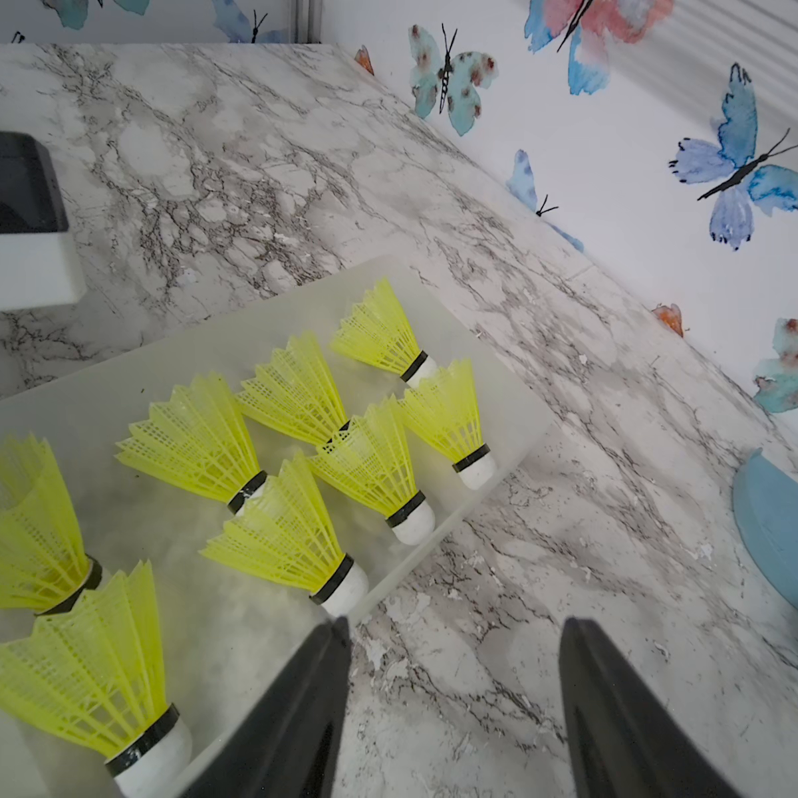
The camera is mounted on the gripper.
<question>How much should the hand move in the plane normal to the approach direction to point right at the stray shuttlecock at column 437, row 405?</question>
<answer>The alignment correction needed for the stray shuttlecock at column 437, row 405 in the end effector's frame is 0.5 cm left and 4.2 cm down.</answer>
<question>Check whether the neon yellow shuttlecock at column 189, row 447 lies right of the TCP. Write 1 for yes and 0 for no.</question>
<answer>0</answer>
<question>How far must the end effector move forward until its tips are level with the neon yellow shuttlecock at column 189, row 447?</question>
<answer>In the gripper's forward direction, the gap from the tips to the neon yellow shuttlecock at column 189, row 447 measures 11.3 cm.</answer>
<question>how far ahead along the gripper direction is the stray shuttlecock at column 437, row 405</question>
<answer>For the fingertips to be even with the stray shuttlecock at column 437, row 405, the arm must advance 18.5 cm.</answer>
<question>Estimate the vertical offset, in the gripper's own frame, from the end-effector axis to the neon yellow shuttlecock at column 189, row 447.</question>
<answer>The TCP, moving up or down in the end effector's frame to center on the neon yellow shuttlecock at column 189, row 447, needs to go 2.5 cm down.</answer>
